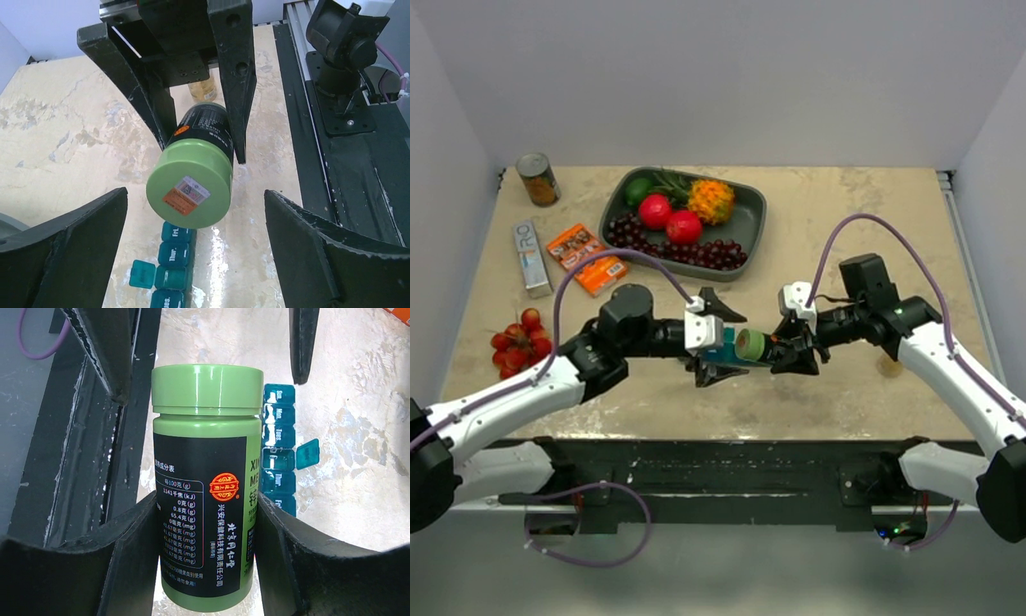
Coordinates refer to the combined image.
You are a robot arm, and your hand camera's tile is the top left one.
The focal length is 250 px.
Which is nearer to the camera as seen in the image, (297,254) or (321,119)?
(297,254)

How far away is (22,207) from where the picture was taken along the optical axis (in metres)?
0.434

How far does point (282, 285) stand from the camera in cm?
11.5

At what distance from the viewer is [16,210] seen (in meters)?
0.433

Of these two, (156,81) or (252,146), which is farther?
(252,146)

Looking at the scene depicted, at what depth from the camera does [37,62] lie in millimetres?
737

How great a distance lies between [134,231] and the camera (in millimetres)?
369

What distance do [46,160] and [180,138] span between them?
442mm

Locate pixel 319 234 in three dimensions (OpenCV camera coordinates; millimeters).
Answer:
(38, 27, 85)

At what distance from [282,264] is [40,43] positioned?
87.8 cm

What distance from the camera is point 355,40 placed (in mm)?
306

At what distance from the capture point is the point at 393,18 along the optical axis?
0.488 meters

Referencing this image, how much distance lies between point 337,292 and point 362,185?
0.316m

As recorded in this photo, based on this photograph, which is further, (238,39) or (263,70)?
(263,70)

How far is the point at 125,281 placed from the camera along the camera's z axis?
0.333 m

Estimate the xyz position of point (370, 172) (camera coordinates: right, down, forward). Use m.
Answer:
(0.222, 0.023, 0.339)

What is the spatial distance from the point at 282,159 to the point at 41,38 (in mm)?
747

